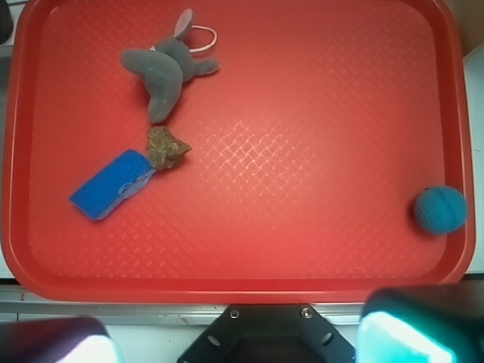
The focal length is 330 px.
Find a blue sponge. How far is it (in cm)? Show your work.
Position in the image: (131, 171)
Endpoints: (82, 209), (146, 159)
Span in the image = √((146 − 82)² + (209 − 159)²) = 81 px
Actual span ≈ 6.7 cm
Depth = focal length × actual span / span in the image = 330 × 6.7 / 81 = 27.3 cm
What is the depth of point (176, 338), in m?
0.27
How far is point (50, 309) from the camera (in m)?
0.27
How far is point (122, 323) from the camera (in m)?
0.27
